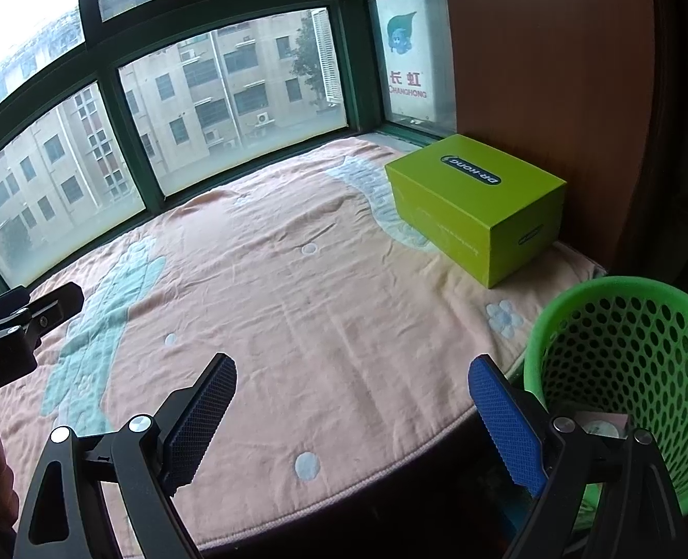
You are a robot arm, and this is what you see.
yellow-green box visible? Yep
Would you say pixel (231, 508) sits under 19 in away from the camera? Yep
Of pixel (123, 337) and pixel (575, 201), which lies nearer to the camera? Pixel (575, 201)
What's the range from the camera to the brown wooden wall in inches? Roughly 9.5 in
Please tell me the depth of the blanket at (297, 299) as seen from the camera. Report lengths in inches. Roughly 15.2 in
